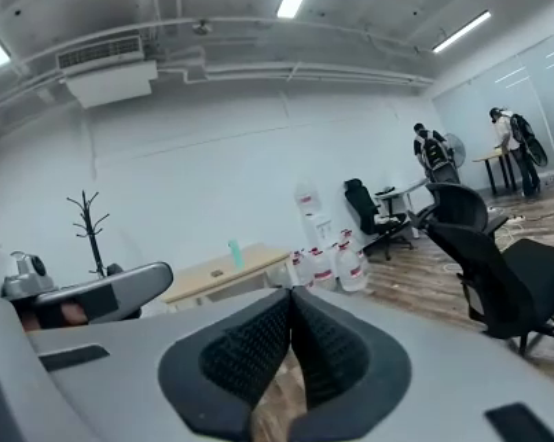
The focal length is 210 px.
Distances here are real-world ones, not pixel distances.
Euclidean distance the point at (200, 288) to the point at (123, 202): 1.84 meters
range to the point at (426, 52): 3.80 meters
camera-nearest of the point at (123, 202) and the point at (200, 288): the point at (200, 288)
distance from camera to the point at (286, 36): 2.90 meters
closer one (the point at (124, 58), the point at (88, 181)): the point at (124, 58)
the point at (204, 143) z distance from camera: 2.84 meters
